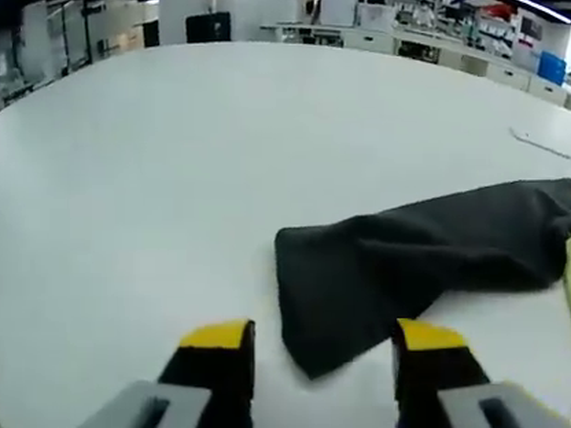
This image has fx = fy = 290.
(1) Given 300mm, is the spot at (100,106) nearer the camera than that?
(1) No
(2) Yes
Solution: 1
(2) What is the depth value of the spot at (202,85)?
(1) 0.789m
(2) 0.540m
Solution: 2
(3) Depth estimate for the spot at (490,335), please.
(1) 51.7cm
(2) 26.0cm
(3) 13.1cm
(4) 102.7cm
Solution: 3
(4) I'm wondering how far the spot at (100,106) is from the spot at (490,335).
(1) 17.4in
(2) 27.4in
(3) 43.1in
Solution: 2
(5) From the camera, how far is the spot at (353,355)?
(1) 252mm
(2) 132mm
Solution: 2
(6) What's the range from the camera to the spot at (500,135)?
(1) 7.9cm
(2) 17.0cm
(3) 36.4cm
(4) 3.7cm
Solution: 3
